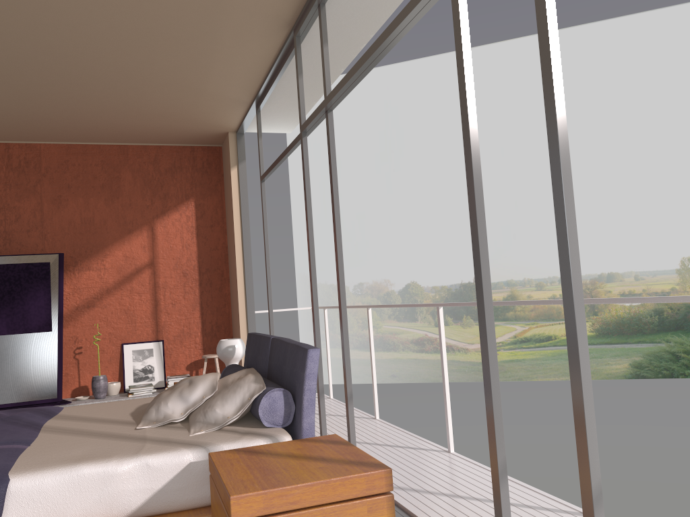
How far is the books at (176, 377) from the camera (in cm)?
666.0
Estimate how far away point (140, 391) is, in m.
6.541
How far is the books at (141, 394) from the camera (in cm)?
653.6
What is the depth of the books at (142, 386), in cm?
654.4
